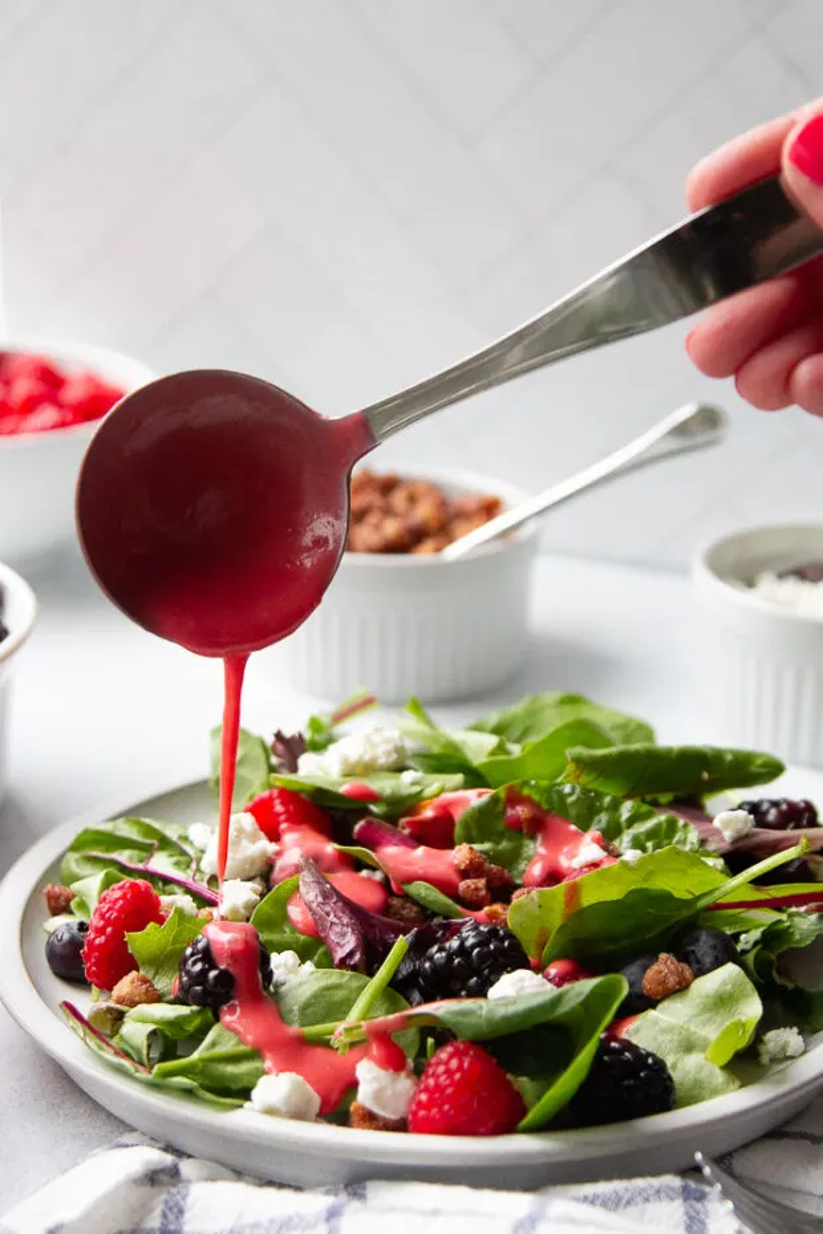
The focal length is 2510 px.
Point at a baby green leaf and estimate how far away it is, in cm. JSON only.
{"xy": [669, 770], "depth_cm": 62.1}
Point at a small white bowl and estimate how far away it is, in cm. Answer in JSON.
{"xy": [418, 616], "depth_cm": 76.2}
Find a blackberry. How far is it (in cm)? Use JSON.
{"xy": [470, 962], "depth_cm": 53.8}
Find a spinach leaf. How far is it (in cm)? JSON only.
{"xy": [636, 912], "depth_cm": 54.6}
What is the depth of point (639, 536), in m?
0.892
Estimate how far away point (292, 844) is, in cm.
59.6
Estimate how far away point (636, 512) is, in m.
0.886
